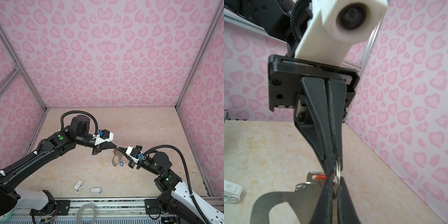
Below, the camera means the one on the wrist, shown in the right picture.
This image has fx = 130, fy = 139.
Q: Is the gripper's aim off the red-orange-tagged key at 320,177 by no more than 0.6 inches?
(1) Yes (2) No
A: 2
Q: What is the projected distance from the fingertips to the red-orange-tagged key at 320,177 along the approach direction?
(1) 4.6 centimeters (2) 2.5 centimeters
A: 2
